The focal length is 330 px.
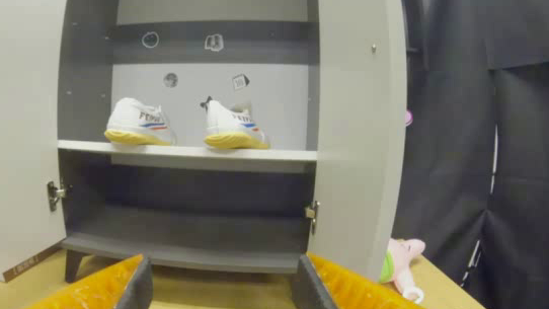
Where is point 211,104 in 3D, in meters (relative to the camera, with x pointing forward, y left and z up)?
(0.491, 0.097, 0.087)

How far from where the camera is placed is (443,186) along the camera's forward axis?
3.467 feet

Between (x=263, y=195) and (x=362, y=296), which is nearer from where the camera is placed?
(x=362, y=296)

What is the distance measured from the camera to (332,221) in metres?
0.39

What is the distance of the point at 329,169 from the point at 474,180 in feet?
3.04

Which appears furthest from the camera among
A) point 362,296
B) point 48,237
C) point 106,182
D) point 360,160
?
point 106,182

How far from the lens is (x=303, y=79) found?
0.74 meters

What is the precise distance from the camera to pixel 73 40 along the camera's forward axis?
513 millimetres

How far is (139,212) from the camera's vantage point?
26.76 inches

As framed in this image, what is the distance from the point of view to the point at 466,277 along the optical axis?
3.659 feet

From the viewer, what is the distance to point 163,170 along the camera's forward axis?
2.436ft

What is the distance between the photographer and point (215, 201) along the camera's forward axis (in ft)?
2.49

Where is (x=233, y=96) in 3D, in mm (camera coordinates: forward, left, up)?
(746, 95, 154)

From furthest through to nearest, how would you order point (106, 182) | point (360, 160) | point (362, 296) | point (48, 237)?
point (106, 182) → point (48, 237) → point (360, 160) → point (362, 296)

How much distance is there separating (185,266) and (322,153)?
0.29 metres

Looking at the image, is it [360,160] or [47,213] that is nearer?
[360,160]

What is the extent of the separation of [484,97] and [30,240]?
1377mm

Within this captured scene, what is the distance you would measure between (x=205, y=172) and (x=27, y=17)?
1.760 feet

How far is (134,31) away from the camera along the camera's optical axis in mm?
708

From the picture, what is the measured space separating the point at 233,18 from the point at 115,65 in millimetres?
327

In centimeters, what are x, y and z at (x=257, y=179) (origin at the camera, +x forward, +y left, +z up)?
(75.5, 3.8, -6.7)

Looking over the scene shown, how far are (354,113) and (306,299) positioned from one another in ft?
0.81
